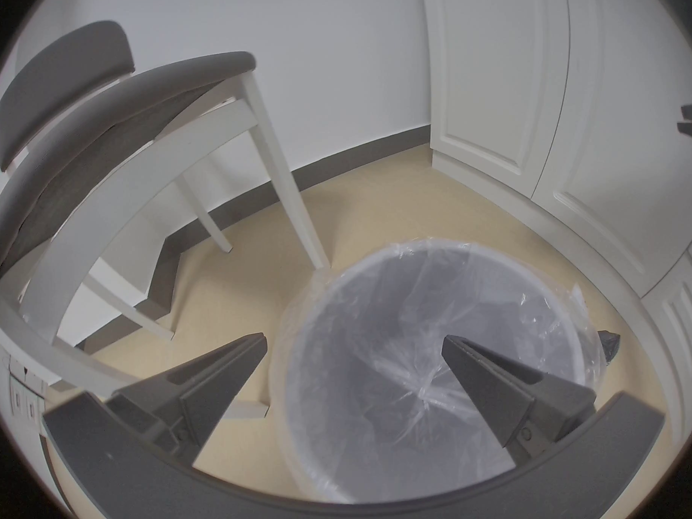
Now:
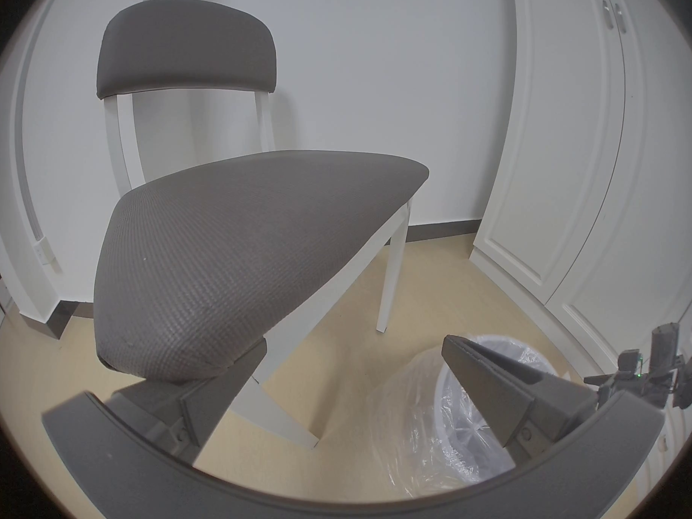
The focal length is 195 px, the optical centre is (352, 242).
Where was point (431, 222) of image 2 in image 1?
[378, 138]
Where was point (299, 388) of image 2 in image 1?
hidden
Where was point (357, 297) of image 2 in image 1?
[299, 241]
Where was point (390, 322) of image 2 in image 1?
[336, 260]
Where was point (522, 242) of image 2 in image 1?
[483, 126]
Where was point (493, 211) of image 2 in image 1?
[440, 100]
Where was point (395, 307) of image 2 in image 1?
[341, 241]
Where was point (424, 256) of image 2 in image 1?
[377, 176]
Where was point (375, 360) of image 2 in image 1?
hidden
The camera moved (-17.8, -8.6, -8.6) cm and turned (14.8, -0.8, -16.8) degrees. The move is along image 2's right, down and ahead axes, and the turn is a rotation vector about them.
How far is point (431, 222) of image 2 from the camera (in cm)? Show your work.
In image 1: (378, 138)
Lens distortion: too large to triangulate
Depth by eye ≈ 92.3 cm
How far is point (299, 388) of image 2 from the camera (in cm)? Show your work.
In image 1: hidden, so can't triangulate
Depth by eye ≈ 37.4 cm
